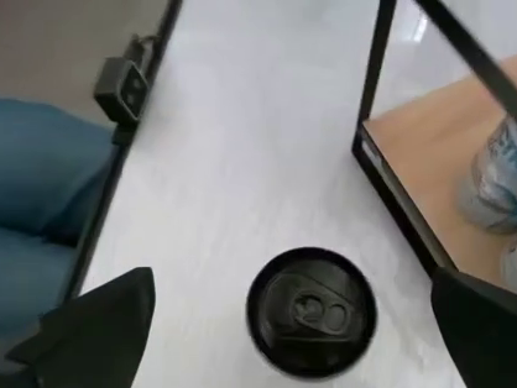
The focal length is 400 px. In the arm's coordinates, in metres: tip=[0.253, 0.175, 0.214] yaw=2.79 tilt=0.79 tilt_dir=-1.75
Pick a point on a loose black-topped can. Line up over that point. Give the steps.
Loose black-topped can: pixel (312, 313)
Going straight down, the gripper lands at: (311, 328)
Error right in the image ≈ 0.001 m
Error up in the image ≈ 0.007 m
Image right, in the arm's axes = (cos(yaw), sin(yaw)) = (cos(2.79), sin(2.79)) = (-0.939, 0.344)
Image up, in the arm's axes = (-sin(yaw), cos(yaw)) = (-0.344, -0.939)
Move = error right × image right + error up × image up = 0.001 × (-0.939, 0.344) + 0.007 × (-0.344, -0.939) = (-0.003, -0.006) m
Goal = tip + move = (0.253, 0.175) + (-0.003, -0.006) = (0.250, 0.169) m
Length of the move = √((-0.003)² + (-0.006)²) = 0.007 m
Lined up to begin with (within 0.02 m)? 0.007 < 0.02, so yes
